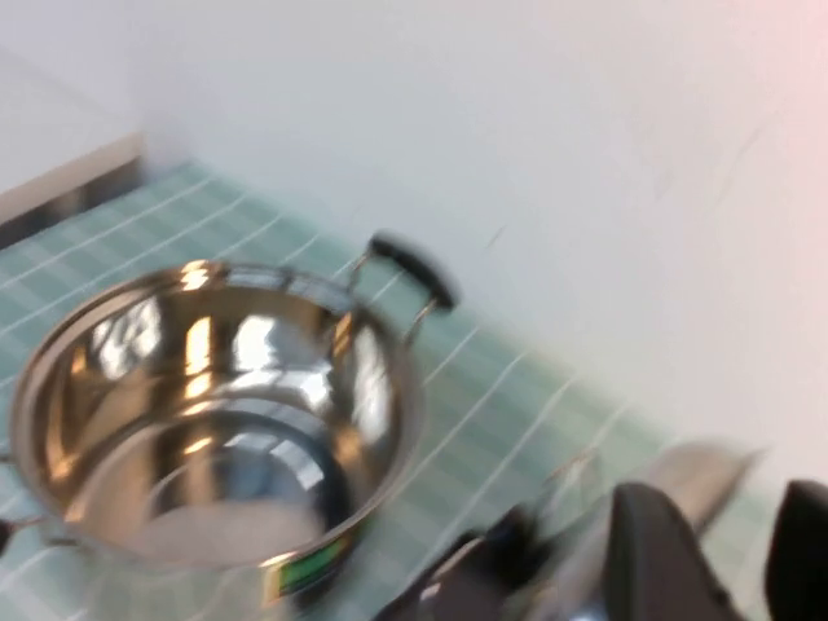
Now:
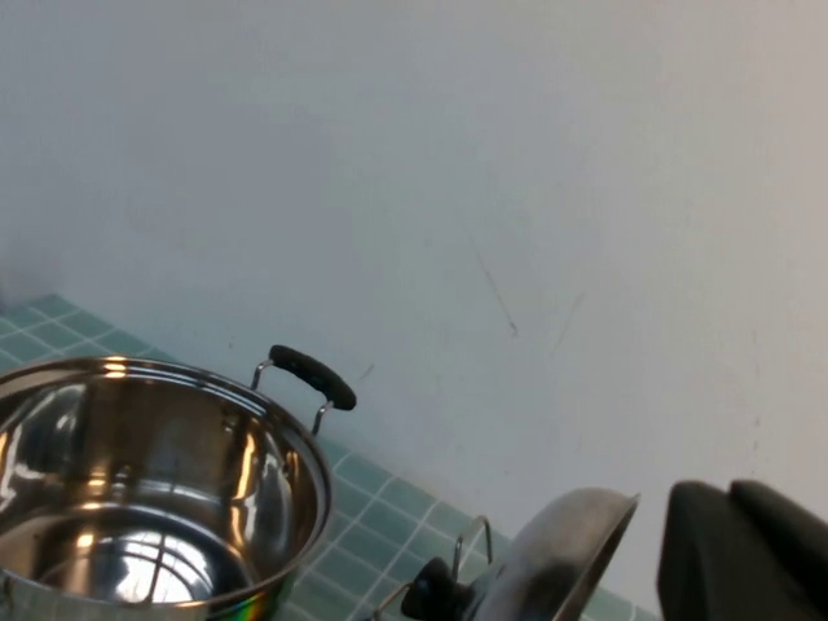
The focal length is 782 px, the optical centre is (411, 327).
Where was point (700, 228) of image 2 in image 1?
out of view
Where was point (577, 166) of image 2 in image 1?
out of view
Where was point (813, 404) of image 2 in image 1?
out of view
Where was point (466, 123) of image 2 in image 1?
out of view
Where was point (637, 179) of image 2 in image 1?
out of view
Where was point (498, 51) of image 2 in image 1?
out of view
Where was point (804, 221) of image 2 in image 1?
out of view
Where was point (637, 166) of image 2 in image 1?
out of view
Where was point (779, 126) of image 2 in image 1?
out of view
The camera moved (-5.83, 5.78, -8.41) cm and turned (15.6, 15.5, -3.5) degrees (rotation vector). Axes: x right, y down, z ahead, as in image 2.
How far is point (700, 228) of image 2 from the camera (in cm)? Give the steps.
Same point in image 1: out of view, so can't triangulate
Depth by eye ~ 60.2 cm
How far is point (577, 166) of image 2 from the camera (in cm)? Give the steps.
Same point in image 1: out of view, so can't triangulate
Depth by eye ~ 62.6 cm
